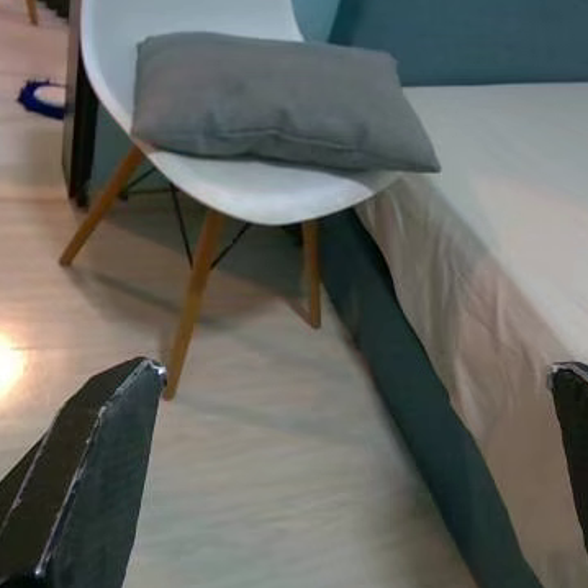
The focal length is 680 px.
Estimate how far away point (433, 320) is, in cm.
102.3
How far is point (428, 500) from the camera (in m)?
1.089
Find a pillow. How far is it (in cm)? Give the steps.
Pixel: (218, 95)
Endpoints: (136, 88), (415, 113)
Size in the image = √((415 − 136)² + (113 − 88)²) = 280 px
Real size ≈ 37.0 cm
Depth = focal length × real size ÷ size in the image = 680 × 37.0 ÷ 280 = 89.9 cm
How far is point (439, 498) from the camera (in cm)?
107.3
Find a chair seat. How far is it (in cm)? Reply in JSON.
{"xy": [254, 190], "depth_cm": 84.1}
